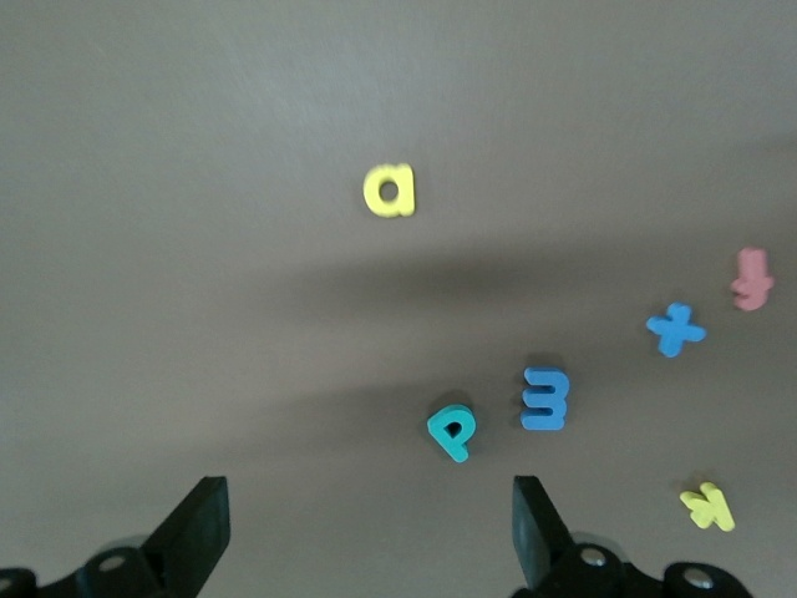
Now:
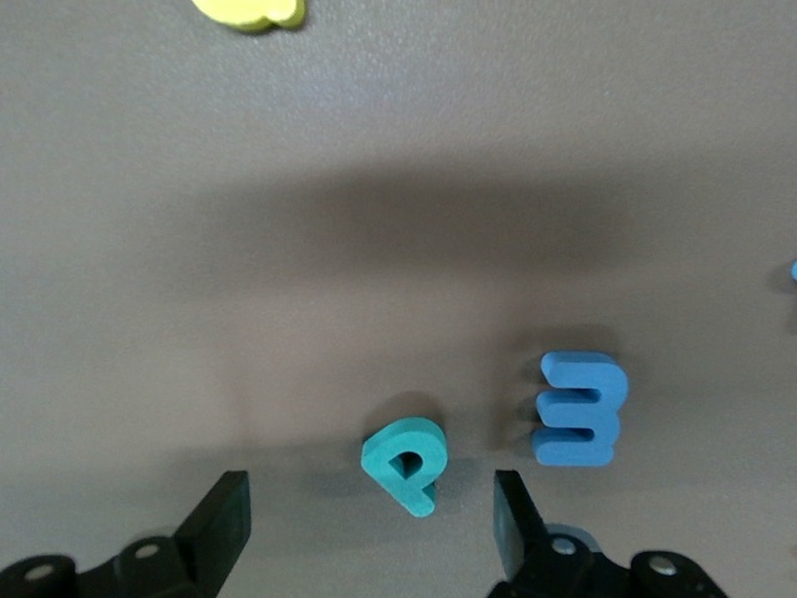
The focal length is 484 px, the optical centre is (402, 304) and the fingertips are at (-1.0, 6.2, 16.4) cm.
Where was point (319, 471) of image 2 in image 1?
[403, 435]
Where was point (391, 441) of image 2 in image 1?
[445, 416]
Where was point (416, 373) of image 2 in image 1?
[458, 378]
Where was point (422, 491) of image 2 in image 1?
[461, 446]
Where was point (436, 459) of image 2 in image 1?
[469, 426]
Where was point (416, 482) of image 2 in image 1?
[458, 440]
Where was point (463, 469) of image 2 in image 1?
[484, 432]
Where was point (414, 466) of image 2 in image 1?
[457, 430]
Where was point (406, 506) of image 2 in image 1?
[452, 455]
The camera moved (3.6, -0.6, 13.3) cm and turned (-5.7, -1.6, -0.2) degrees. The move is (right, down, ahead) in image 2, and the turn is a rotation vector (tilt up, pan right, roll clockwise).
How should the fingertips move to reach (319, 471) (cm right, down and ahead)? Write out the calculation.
Match in image 1: (403, 435)
Lens distortion: small
Corrected for the turn = (403, 435) rotated by (5.7, 1.6, 0.2) degrees = (416, 385)
Disparity in x = 416 - 319 = 97 px
Pixels from centre = 416 - 402 = 14 px
Depth = (focal length · move right - pixels from centre · move ahead) / disparity = (484 · 3.6 - 14 · 13.3) / 97 = (1742.4 - 186.2) / 97 = 1556.2 / 97 = 16.0 cm
Right of the camera = (x - centre x) · depth / focal length = (319 - 402) · 16.0 / 484 = -2.7 cm
Down from the camera = (y - centre y) · depth / focal length = (471 - 304) · 16.0 / 484 = 5.5 cm
Offset = (right, down, depth) - fingertips = (-2.7, 5.5, 16.0) - (-1.0, 6.2, 16.4) = (-1.7, -0.7, -0.4) cm
Between the fingers? yes
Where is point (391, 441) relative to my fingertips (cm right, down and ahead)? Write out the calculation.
Match in image 1: (445, 416)
Lens distortion: small
Corrected for the turn = (445, 416) rotated by (5.7, 1.6, 0.2) degrees = (457, 367)
Disparity in y = 367 - 441 = -74 px
Pixels from centre = 367 - 304 = 63 px
Depth = (focal length · move down - pixels from centre · move ahead) / disparity = (484 · (-0.6) - 63 · 13.3) / (-74) = (-290.4 - 837.9) / (-74) = -1128.3 / (-74) = 15.2 cm
Right of the camera = (x - centre x) · depth / focal length = (391 - 402) · 15.2 / 484 = -0.3 cm
Down from the camera = (y - centre y) · depth / focal length = (441 - 304) · 15.2 / 484 = 4.3 cm
Offset = (right, down, depth) - fingertips = (-0.3, 4.3, 15.2) - (-1.0, 6.2, 16.4) = (0.7, -1.9, -1.2) cm
Between the fingers? no
